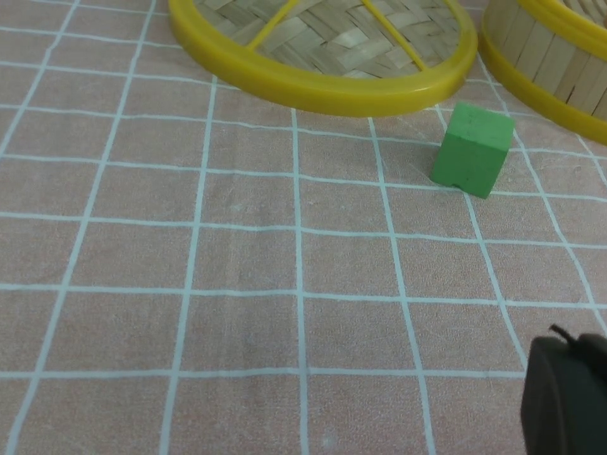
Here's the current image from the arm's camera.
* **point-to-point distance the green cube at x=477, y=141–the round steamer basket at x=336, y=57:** 11 centimeters
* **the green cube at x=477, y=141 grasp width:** 3 centimeters
